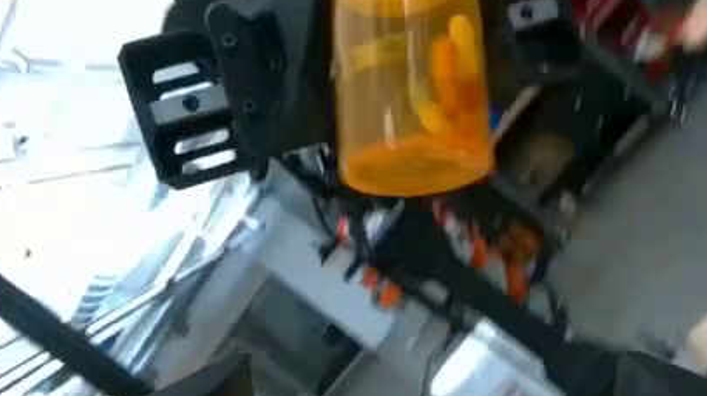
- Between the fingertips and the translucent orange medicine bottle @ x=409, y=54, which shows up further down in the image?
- the fingertips
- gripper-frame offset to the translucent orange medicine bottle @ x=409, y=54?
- left: 0.3 cm; up: 5.9 cm; forward: 5.1 cm
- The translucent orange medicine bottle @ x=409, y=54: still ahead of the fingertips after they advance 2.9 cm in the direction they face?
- yes
